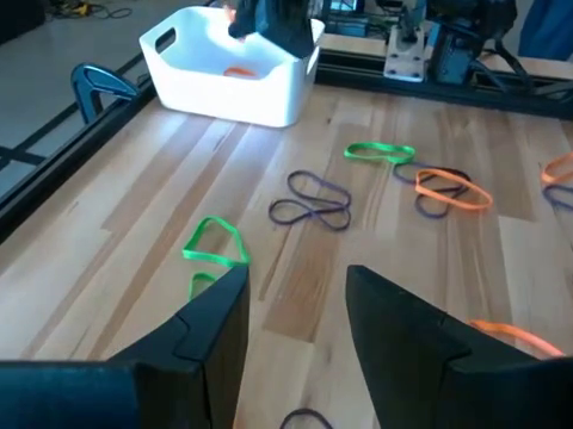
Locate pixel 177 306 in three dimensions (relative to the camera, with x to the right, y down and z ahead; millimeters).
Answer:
(-80, 68, 279)

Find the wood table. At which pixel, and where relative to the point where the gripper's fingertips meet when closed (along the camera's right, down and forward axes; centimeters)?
(122, 249), offset (-14.2, 0.9, 20.6)

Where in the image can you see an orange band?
(239, 72)

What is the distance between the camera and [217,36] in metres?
0.531

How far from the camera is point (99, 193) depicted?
36.2cm

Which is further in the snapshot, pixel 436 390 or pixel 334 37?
pixel 334 37

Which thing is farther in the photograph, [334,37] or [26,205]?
[334,37]

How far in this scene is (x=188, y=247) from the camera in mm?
316

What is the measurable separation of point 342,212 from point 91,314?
22.2 centimetres

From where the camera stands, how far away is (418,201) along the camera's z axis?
0.369 m

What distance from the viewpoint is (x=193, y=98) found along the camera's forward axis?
44.9cm

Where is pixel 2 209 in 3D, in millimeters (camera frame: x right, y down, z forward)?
(-246, -5, 321)

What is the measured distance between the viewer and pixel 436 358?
0.204 ft

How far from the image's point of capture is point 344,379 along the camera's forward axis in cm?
24.7

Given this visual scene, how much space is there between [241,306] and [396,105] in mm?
467

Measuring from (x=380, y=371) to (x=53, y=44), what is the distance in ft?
11.211

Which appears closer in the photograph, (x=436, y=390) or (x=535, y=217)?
(x=436, y=390)

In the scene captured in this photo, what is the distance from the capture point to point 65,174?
37.3 centimetres

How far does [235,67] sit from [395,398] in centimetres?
53.6
